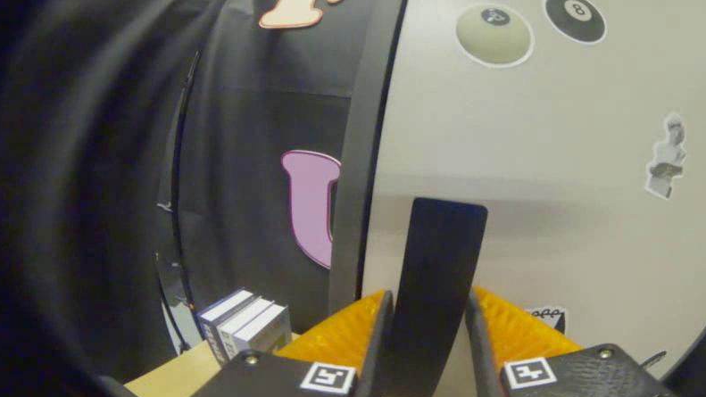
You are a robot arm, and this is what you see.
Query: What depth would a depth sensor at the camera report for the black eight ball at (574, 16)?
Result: 3.9in.
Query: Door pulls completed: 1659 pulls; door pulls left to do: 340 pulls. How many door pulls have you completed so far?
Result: 1659 pulls
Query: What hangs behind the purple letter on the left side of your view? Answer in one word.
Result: Curtain
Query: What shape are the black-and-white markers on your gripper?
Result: Square
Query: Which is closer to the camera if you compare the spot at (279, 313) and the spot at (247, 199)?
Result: Going with the spot at (279, 313).
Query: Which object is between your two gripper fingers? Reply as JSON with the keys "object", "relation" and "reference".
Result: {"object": "black bar", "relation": "between", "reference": "gripper fingers"}
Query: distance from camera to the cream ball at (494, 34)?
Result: That's 4.5in.
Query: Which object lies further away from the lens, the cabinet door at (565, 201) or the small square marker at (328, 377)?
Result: The cabinet door is the more distant one.
